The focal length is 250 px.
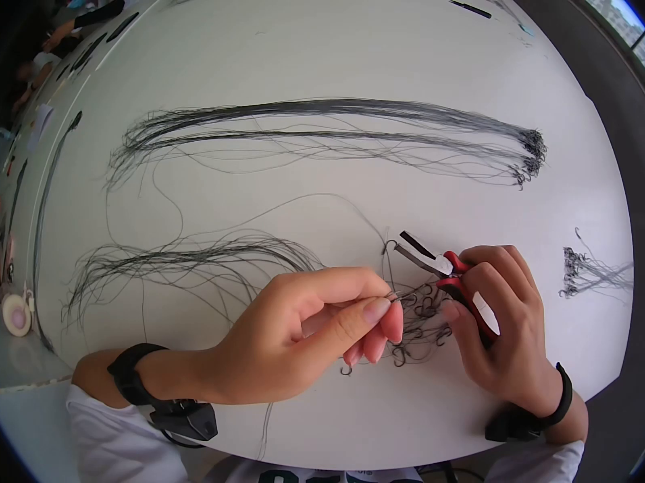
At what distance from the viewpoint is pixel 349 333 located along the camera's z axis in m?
0.112

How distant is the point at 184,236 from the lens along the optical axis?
20.0cm

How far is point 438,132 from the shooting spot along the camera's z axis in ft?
0.677

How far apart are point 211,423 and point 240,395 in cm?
9.9

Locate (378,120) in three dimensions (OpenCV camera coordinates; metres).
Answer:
(0.052, -0.115, 0.210)

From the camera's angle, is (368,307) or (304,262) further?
(304,262)

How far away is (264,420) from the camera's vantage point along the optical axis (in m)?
0.173

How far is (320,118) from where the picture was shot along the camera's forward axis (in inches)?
8.39

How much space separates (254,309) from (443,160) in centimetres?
20.1

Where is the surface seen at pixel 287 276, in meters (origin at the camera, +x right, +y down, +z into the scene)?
(-0.016, 0.017, 0.117)

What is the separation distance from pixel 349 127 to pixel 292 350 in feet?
0.631

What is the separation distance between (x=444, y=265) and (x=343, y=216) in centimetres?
8.6

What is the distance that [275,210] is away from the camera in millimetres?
199

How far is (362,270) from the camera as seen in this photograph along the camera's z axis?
123 mm

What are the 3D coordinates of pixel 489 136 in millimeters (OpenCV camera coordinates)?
(178, -115, 204)

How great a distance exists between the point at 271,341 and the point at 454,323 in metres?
0.112

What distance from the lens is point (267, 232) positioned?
0.647 feet

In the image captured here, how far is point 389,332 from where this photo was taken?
0.116 m

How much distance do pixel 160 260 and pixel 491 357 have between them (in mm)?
282
